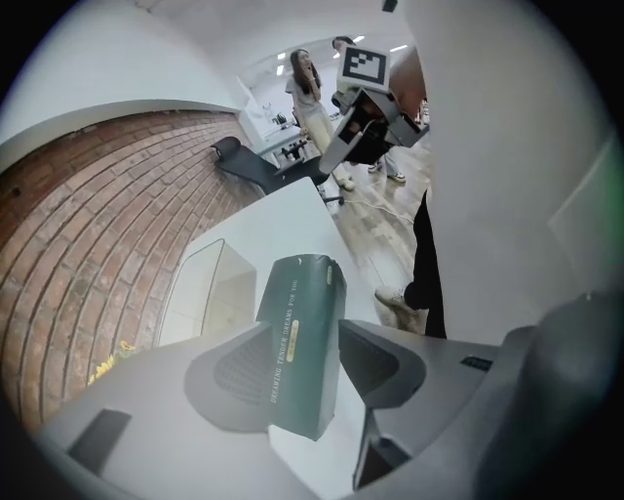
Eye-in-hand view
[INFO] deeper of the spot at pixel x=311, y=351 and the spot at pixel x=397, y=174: The spot at pixel x=397, y=174.
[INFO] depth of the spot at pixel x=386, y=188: 1.399 m.
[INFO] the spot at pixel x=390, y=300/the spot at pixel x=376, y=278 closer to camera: The spot at pixel x=390, y=300.
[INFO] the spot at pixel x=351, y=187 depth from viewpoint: 1.562 m.
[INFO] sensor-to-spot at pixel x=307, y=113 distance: 1.165 m.
